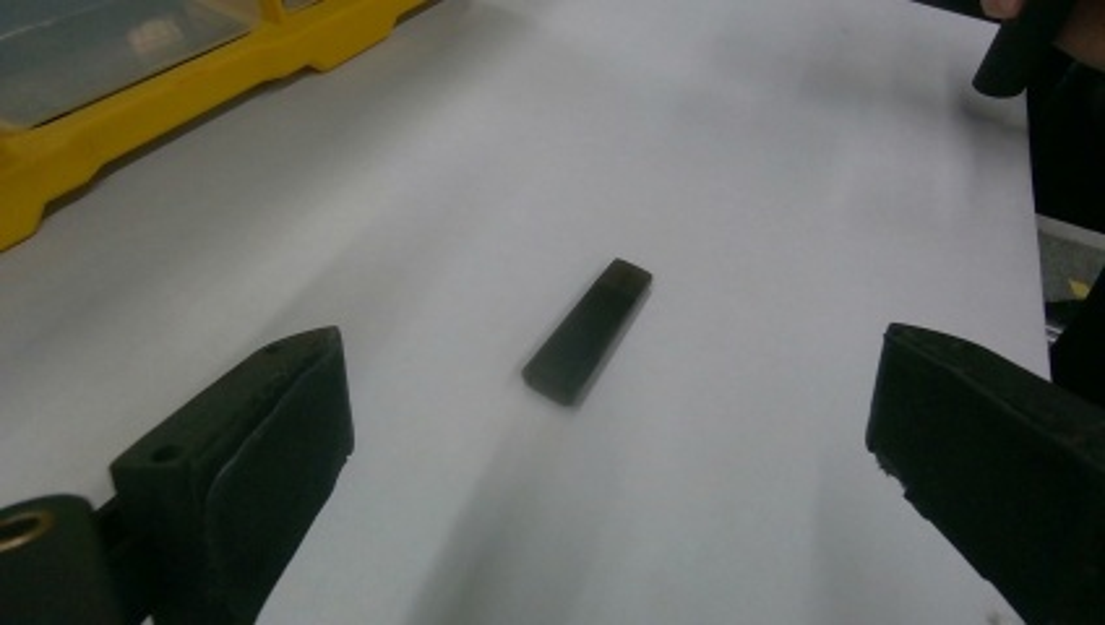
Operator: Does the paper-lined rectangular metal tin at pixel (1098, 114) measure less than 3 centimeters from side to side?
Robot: I'd need a view that shows the paper-lined rectangular metal tin, and this one doesn't.
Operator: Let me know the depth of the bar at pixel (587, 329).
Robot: About 18.5 centimeters.
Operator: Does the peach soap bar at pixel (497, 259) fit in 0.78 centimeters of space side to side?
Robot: The camera can't see the peach soap bar from here.
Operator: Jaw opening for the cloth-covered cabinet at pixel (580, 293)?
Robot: I don't see any cloth-covered cabinet in this image.
